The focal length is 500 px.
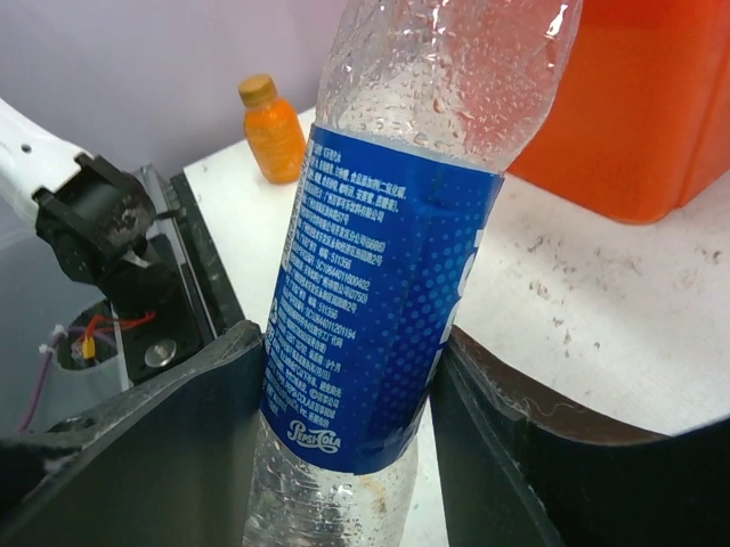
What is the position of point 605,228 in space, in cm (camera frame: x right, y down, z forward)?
(21.0, -3.9, 43.5)

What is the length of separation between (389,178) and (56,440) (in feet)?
0.23

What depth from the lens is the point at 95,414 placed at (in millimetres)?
79

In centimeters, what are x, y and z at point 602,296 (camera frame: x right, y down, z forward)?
(18.5, 1.8, 38.7)

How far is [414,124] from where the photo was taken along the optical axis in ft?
0.35

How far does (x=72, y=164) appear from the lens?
39.0 centimetres

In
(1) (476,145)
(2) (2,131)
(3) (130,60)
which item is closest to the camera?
(1) (476,145)

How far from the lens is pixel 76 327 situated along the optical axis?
0.49 m

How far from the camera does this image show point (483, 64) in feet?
0.35

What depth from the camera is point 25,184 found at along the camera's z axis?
1.221 ft

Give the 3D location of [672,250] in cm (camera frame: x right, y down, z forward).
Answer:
(24.9, -1.9, 40.3)

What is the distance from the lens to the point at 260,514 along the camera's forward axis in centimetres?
13.3

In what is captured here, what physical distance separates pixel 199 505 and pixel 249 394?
0.121 ft

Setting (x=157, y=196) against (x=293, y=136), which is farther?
(x=157, y=196)

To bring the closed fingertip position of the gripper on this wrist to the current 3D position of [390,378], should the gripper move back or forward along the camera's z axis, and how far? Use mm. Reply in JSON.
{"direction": "back", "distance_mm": 36}

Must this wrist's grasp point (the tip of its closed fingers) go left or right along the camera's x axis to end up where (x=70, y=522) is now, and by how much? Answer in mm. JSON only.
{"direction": "left", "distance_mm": 26}

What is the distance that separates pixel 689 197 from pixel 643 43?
0.536 feet

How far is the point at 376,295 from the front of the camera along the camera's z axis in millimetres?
107

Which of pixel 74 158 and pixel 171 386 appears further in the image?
pixel 74 158

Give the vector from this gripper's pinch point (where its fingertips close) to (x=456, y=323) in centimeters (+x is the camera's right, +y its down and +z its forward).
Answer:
(8.0, 2.2, 25.3)

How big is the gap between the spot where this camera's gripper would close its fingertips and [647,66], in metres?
0.31

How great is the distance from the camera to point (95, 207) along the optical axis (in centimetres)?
39.1

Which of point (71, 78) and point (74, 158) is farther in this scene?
point (71, 78)

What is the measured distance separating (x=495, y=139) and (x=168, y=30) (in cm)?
63.7

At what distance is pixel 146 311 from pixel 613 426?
469 mm

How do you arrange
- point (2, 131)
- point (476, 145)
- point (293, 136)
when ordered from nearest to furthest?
point (476, 145) → point (2, 131) → point (293, 136)

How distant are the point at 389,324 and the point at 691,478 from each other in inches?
2.82
